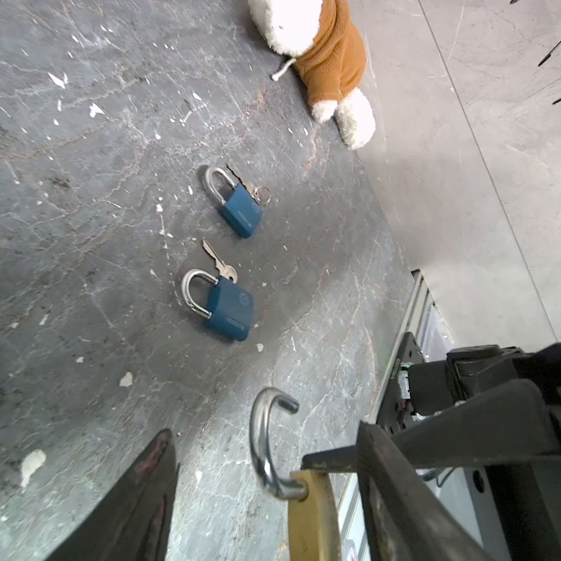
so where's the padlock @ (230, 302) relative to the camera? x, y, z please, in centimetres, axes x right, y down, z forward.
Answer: (-2.9, 2.3, 23.8)
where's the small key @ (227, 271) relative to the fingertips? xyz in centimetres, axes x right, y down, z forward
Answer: (-3.4, -5.0, 17.0)
